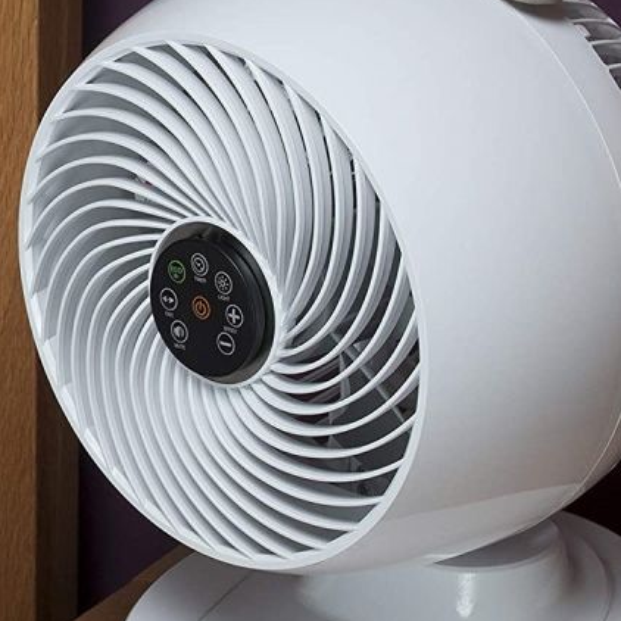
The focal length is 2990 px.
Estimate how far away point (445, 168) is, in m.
1.11
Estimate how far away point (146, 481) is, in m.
1.20
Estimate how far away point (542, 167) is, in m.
1.13
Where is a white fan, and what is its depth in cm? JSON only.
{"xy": [374, 359], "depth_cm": 115.9}
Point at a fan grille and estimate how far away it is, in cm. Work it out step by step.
Position in the image: (309, 258)
Endpoints: (133, 46), (314, 549)
Span in pixels = √((314 - 133)² + (549 - 46)²) = 535 px
Physical span ≈ 20.8 cm
Depth = focal length × physical span / span in pixels = 2990 × 20.8 / 535 = 116.2 cm
